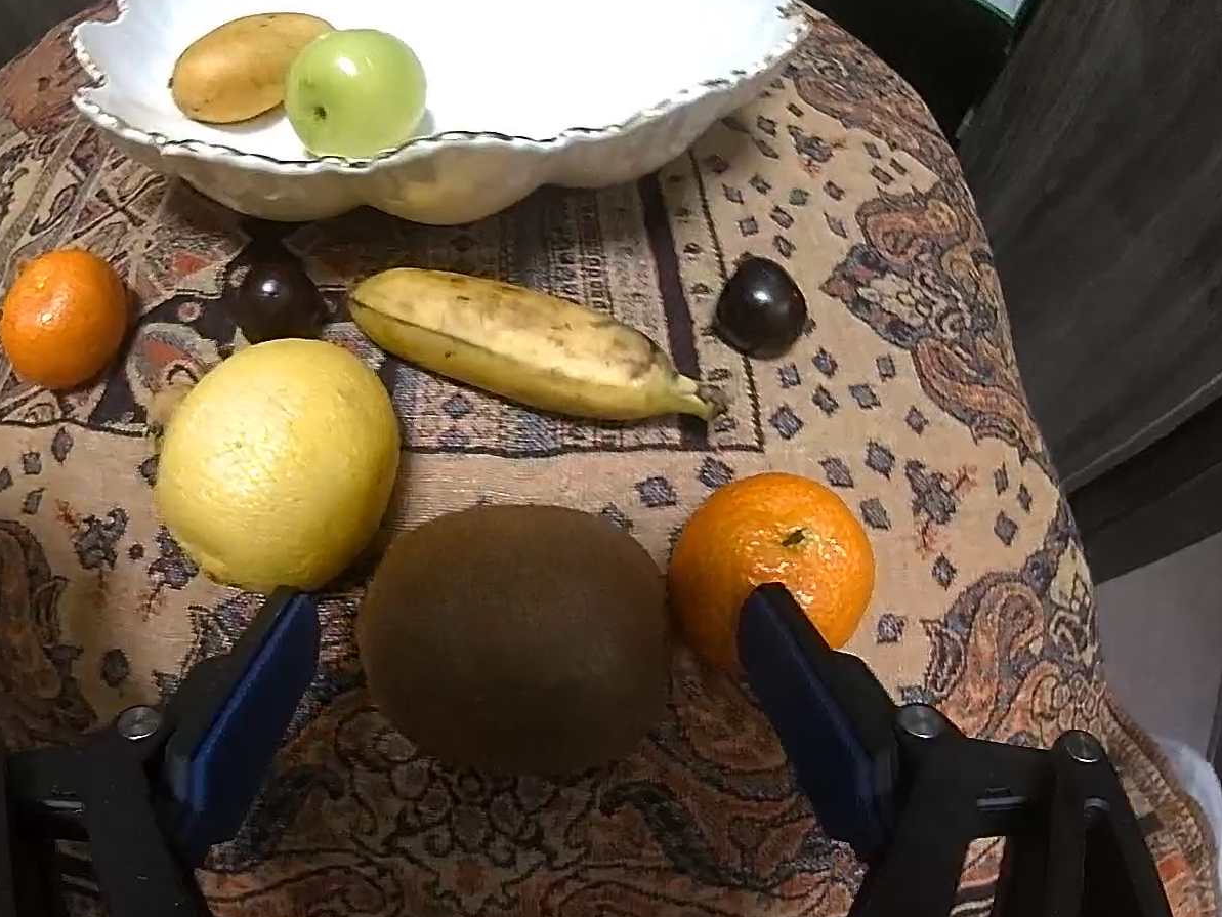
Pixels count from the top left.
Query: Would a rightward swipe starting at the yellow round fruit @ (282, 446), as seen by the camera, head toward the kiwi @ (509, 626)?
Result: yes
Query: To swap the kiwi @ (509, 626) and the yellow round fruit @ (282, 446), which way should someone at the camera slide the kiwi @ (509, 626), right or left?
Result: left
